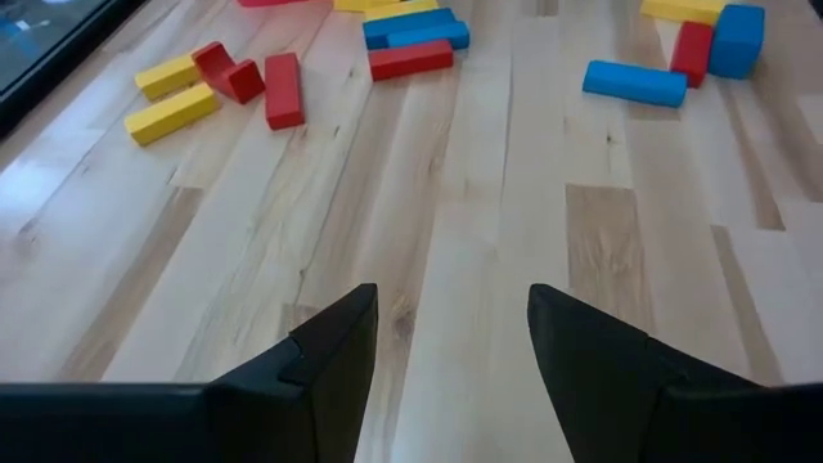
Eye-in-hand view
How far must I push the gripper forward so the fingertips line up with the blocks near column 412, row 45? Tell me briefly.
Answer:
Around 32.2 centimetres forward.
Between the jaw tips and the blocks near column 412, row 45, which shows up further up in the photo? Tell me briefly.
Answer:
The blocks near column 412, row 45 is further up in the photo.
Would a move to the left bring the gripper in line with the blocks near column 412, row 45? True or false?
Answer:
true
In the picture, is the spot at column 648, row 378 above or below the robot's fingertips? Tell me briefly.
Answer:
In the picture, the spot at column 648, row 378 is below the robot's fingertips.
